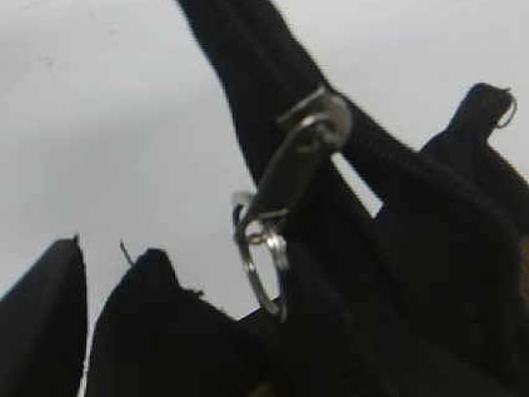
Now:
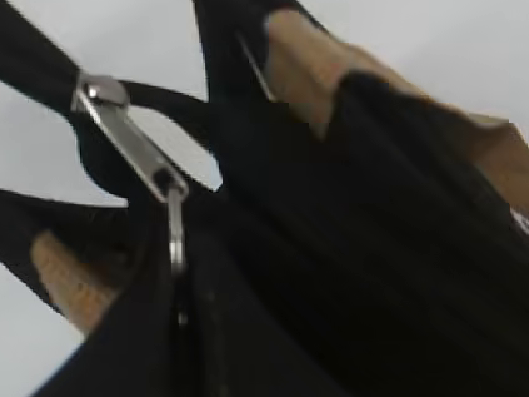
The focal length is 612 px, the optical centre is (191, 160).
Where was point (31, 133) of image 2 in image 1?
[65, 161]
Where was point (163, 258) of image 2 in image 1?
on the gripper
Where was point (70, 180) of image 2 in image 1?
[93, 229]
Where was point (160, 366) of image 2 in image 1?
on the gripper
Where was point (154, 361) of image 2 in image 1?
on the gripper
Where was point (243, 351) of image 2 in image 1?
on the gripper
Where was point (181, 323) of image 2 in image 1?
on the gripper
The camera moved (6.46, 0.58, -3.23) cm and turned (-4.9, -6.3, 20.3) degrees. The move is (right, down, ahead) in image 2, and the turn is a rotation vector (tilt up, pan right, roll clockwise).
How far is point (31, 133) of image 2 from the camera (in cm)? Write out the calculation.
Same point in image 1: (65, 161)
Lens distortion: small
Without the rotation = (65, 161) rotated by (4.9, 6.3, -20.3) degrees = (131, 141)
Shift in x = 131 - 31 = 100 px
Pixels from centre = 131 - 191 = -60 px
Depth = (focal length * move right - pixels from centre * move ahead) / shift = (612 * 6.46 - (-60) * (-3.23)) / 100 = (3953.52 - 193.8) / 100 = 3759.72 / 100 = 37.6 cm
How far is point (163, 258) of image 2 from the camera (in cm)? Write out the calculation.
Same point in image 1: it moves with the camera, so can't triangulate
Depth by eye ~ 10.6 cm
